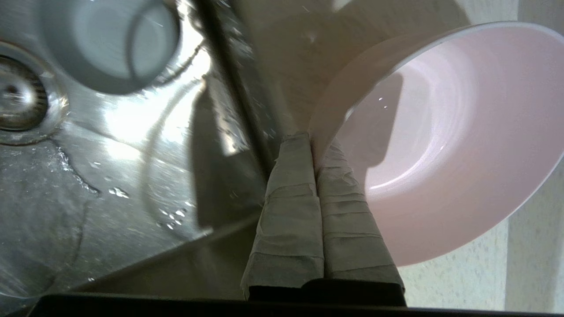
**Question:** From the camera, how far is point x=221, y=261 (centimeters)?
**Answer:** 38.8

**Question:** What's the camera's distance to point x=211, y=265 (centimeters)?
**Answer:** 38.7

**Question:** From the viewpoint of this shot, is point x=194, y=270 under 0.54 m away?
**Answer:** Yes

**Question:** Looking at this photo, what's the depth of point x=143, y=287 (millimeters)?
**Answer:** 385

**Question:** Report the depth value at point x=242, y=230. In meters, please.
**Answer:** 0.405

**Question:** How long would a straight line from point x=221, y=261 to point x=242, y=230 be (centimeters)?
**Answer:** 4.9

